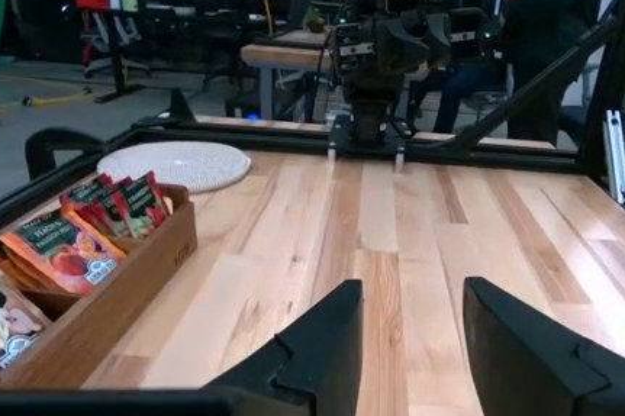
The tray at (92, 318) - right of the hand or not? No.
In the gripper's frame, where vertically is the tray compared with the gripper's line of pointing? Down 4.4 in.
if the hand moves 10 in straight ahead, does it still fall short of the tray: No.
